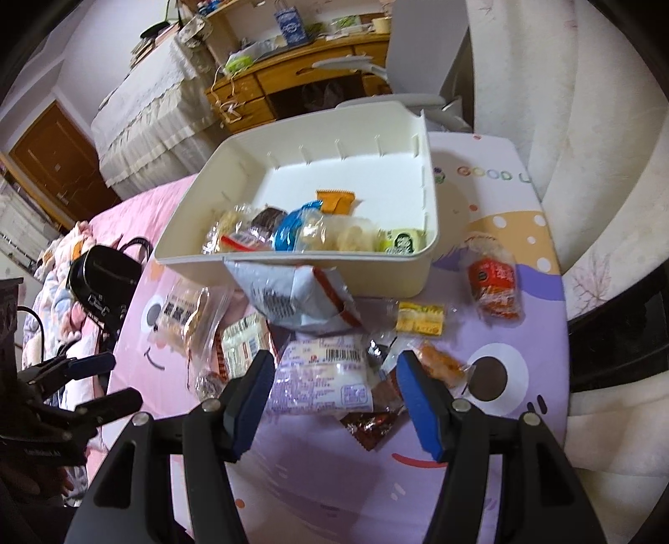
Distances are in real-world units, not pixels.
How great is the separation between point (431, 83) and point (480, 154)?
0.36 m

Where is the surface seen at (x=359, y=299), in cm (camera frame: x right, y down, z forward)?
(2.3, 1.1, 25.3)

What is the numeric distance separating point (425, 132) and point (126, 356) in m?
0.56

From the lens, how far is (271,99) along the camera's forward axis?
1.05 m

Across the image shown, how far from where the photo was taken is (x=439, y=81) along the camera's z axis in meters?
0.43

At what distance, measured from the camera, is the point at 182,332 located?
0.25m

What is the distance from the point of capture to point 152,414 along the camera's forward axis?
26.5cm

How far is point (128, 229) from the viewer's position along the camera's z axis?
83.1 cm

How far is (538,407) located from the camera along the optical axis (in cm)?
15.7

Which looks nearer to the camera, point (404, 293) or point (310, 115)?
point (404, 293)

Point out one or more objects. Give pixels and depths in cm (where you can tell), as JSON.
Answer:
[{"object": "black bag", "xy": [100, 280]}, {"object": "yellow packet", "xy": [420, 318], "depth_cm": 21.2}, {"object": "wooden desk", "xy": [293, 84], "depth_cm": 92.3}, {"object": "grey office chair", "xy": [422, 55]}, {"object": "white bin", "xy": [431, 218], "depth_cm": 18.0}, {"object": "red packet", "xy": [496, 287], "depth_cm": 19.0}]

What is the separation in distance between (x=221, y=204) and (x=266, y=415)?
318mm

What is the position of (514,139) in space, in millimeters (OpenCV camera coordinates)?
(316, -263, 311)

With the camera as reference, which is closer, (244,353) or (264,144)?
(244,353)

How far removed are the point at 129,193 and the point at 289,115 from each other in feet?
5.60

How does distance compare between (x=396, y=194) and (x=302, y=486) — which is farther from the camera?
(x=396, y=194)

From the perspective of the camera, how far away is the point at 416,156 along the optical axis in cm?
32.3

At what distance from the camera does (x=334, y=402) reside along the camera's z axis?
6.83 inches
